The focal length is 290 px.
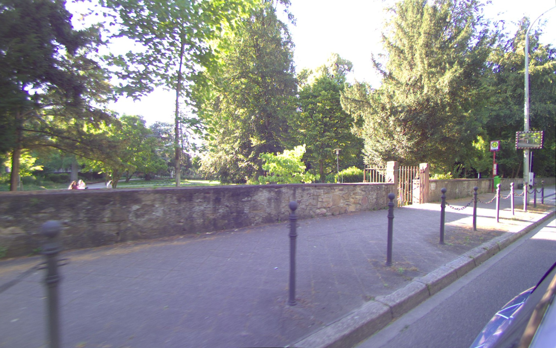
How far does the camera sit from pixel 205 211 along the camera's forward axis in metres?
5.82

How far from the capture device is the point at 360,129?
16.5 meters

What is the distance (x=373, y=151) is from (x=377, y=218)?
7.16 m

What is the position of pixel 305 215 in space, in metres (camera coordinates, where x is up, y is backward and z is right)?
(-1.14, -7.55, 0.81)

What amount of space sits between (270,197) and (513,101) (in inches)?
1219

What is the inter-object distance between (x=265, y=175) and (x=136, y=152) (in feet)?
93.0

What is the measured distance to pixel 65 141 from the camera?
13.6 metres

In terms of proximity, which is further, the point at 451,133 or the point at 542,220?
the point at 451,133

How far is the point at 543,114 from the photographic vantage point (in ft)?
84.2

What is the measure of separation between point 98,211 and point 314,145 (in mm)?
20558

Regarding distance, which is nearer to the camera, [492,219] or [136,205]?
[136,205]

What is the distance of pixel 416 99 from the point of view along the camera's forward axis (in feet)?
40.7

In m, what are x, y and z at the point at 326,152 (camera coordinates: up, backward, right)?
(1.50, -24.55, 4.43)

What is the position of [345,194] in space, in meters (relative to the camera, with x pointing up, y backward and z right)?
(-0.67, -8.50, 2.10)

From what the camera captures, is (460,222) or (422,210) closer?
(460,222)

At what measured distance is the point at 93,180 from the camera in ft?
194

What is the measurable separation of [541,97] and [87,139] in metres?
35.7

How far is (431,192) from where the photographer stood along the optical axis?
12124mm

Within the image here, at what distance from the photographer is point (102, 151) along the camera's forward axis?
44.6 ft

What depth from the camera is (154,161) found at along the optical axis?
2479 inches

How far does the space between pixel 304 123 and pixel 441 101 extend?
53.2 ft

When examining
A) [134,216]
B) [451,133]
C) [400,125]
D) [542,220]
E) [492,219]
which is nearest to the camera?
[134,216]

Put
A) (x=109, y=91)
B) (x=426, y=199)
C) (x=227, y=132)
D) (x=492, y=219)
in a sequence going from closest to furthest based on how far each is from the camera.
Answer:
(x=109, y=91)
(x=492, y=219)
(x=426, y=199)
(x=227, y=132)
